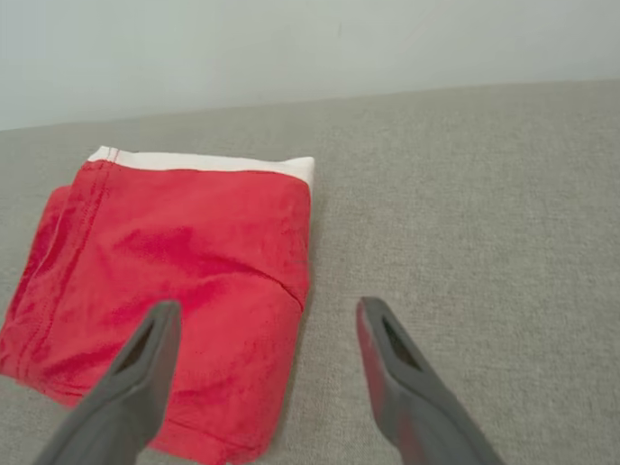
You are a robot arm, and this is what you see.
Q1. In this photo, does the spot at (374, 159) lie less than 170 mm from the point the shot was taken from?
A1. no

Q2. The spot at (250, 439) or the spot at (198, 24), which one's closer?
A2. the spot at (250, 439)

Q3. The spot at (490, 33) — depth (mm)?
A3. 499 mm

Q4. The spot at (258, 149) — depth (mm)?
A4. 362 mm

